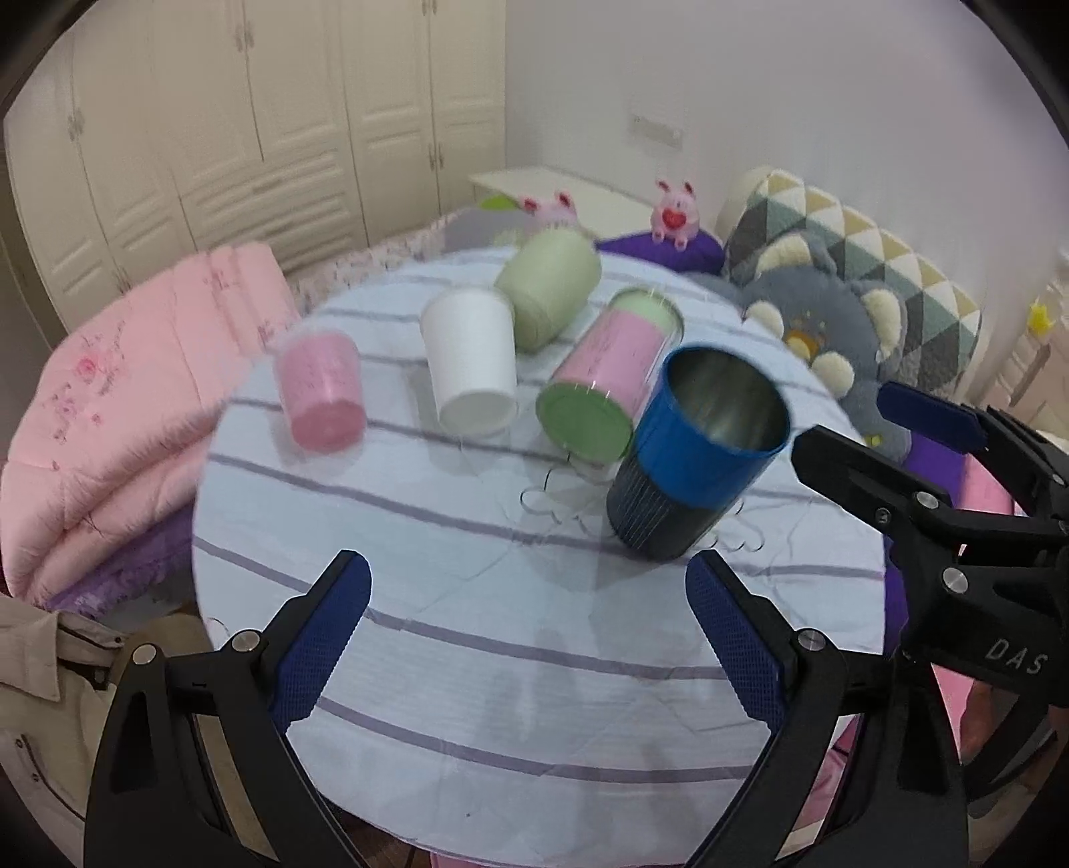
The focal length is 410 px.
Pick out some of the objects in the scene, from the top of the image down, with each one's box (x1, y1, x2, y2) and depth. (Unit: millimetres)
1. pink pig toy: [651, 180, 700, 251], 780 mm
2. pink pig toy: [522, 192, 579, 228], 626 mm
3. light green cup: [496, 228, 601, 353], 313 mm
4. gray plush toy: [700, 233, 911, 462], 594 mm
5. white cup: [420, 286, 518, 437], 262 mm
6. pink and green cup: [536, 287, 683, 464], 234 mm
7. pink cup: [275, 330, 366, 453], 245 mm

